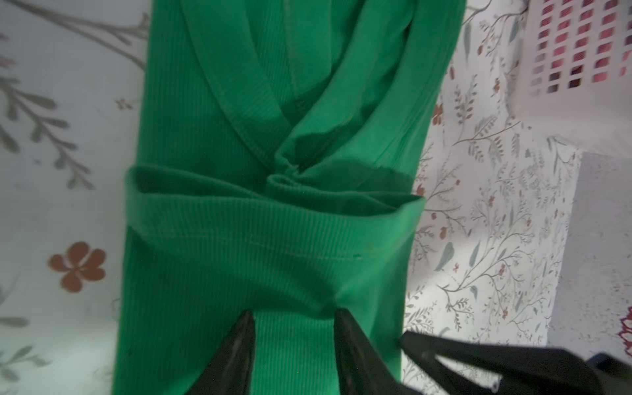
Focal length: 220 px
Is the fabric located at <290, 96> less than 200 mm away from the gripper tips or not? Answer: Yes.
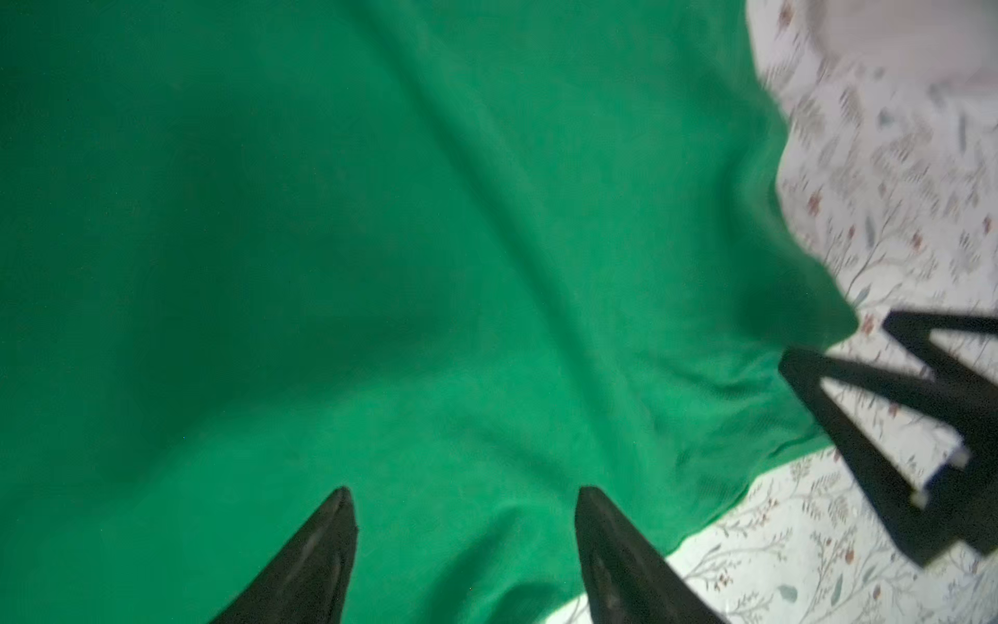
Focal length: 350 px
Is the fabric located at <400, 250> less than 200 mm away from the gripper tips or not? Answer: Yes.
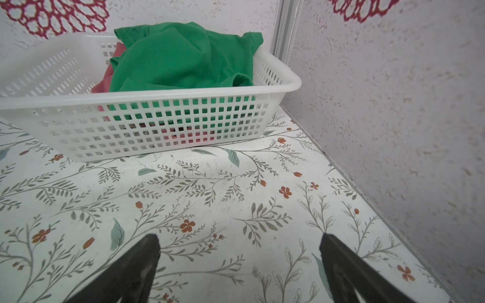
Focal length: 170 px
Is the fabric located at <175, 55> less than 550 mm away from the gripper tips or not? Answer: Yes.
